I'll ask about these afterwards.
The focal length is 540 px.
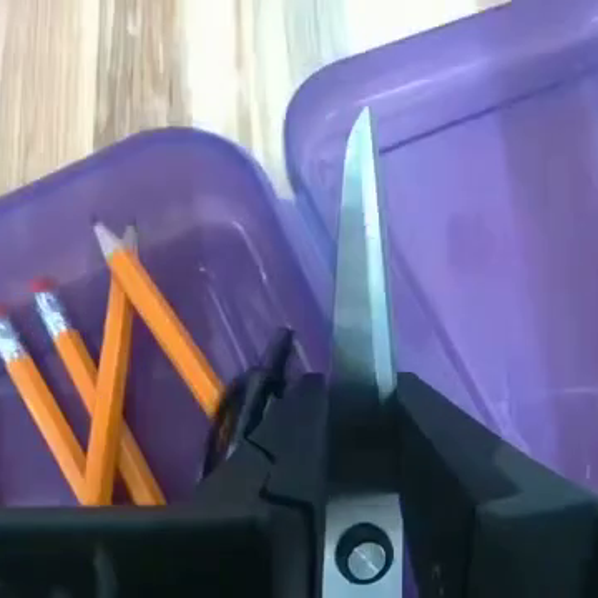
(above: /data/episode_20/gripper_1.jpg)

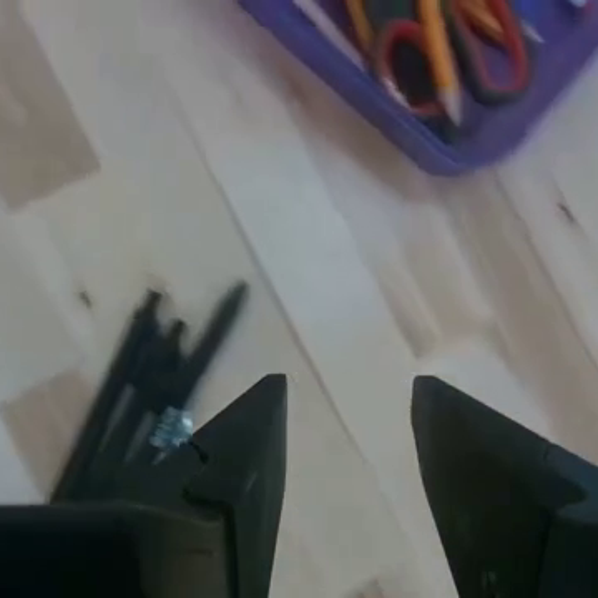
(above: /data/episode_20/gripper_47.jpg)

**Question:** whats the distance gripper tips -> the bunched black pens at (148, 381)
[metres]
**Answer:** ~0.153 metres

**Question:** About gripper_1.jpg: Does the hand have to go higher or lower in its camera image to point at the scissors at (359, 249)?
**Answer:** up

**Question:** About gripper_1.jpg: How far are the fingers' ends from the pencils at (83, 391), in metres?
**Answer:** ~0.082 metres

